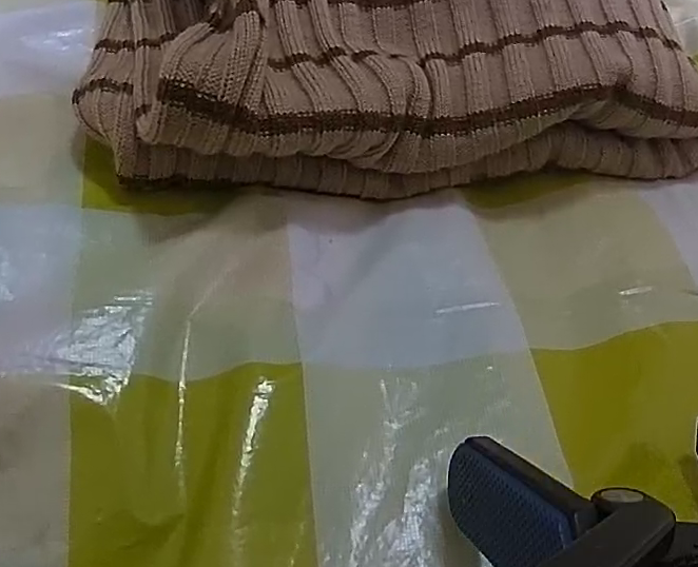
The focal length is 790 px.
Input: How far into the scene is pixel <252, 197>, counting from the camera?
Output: About 211 mm from the camera.
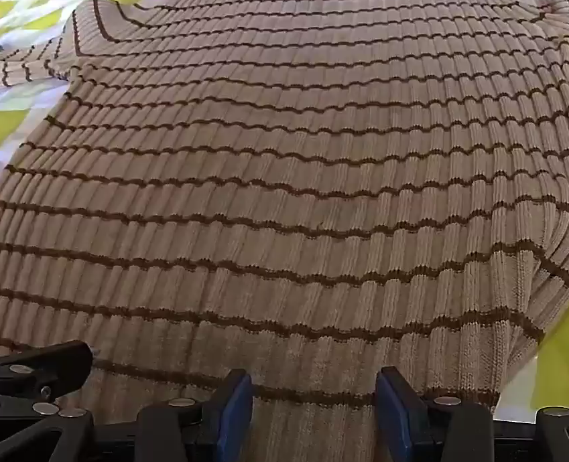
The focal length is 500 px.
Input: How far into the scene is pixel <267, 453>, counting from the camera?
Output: About 164 mm from the camera.
